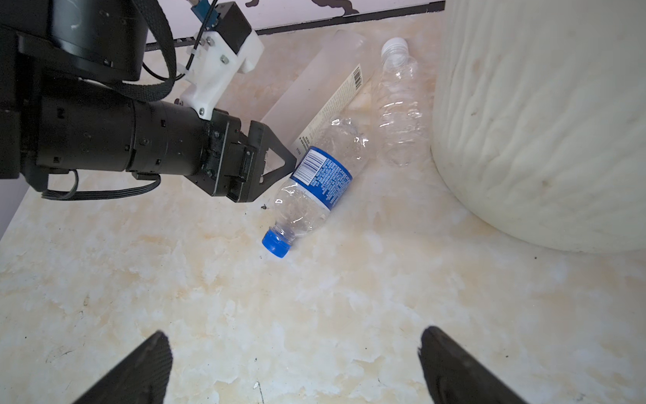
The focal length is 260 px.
Length of the straight line joining the bin at pixel (555,115) and the white cap at pixel (395,47)?
Answer: 0.271 m.
how far away is the surface at (552,219) from the surface at (238,372)
Answer: 0.303 m.
Between the white cap at pixel (395,47) and the bin at pixel (555,115), which is nearer the lens?
Answer: The bin.
Estimate depth: the surface at (238,372).
Answer: 0.270 m.
Give the depth of the surface at (552,219) relative to the camera.
Answer: 0.200 m.
Please tell me the depth of the surface at (529,387) as seen from the camera.
Answer: 0.226 m.
Range to the surface at (333,8)?
Answer: 0.423 m.
